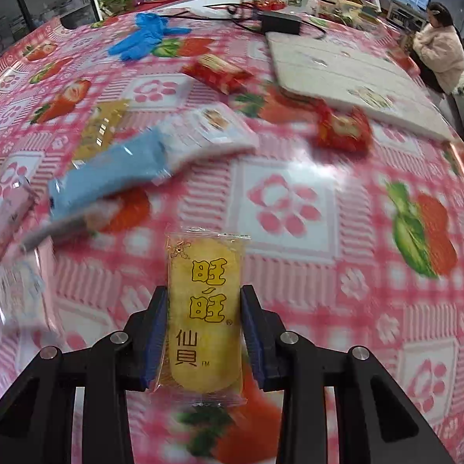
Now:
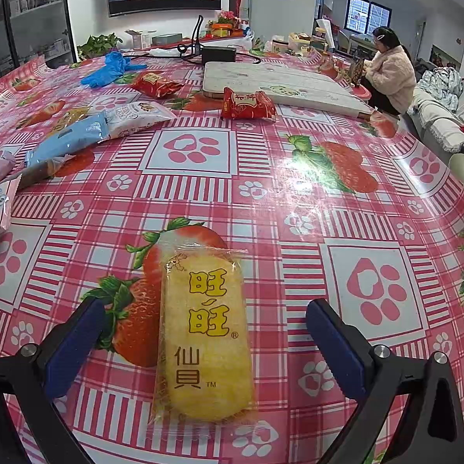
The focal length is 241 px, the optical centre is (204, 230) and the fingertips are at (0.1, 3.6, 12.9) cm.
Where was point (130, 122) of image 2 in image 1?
[199, 151]
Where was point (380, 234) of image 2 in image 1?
[445, 330]
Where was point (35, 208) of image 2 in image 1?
[83, 285]
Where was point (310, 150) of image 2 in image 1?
[409, 213]
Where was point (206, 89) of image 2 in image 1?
[285, 86]
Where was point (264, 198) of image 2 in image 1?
[365, 298]
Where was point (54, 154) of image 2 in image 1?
[91, 198]
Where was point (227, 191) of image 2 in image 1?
[331, 288]
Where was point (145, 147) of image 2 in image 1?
[223, 195]
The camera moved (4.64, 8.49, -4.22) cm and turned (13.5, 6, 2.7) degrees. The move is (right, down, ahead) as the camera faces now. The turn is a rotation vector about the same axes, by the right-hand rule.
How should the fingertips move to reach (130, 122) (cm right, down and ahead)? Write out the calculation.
Same point in image 1: (199, 151)
Lens distortion: too large to triangulate
Depth by eye ≈ 19.7 cm
Right of the camera ≈ -6.7 cm
Down from the camera ≈ -9.9 cm
From the fingertips = (right, down, depth) - fingertips = (-6.7, -9.9, 19.7) - (0.1, 3.6, 12.9) = (-6.8, -13.5, 6.8) cm
Between the fingers? no
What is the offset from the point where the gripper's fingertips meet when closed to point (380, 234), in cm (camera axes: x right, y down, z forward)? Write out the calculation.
Same point in image 1: (445, 330)
Lens distortion: too large to triangulate
Depth by eye ≈ 13.6 cm
Right of the camera ≈ 12.4 cm
Down from the camera ≈ 0.3 cm
From the fingertips = (right, down, depth) - fingertips = (12.4, 0.3, 13.6) - (0.1, 3.6, 12.9) = (12.3, -3.3, 0.7) cm
Between the fingers? no
